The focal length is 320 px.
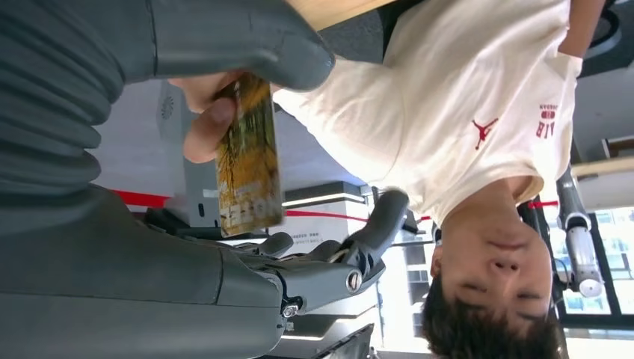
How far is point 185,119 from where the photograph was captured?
1143mm

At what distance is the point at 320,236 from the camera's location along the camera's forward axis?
5.34m

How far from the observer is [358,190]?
5817 mm

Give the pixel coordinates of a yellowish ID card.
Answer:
(248, 158)
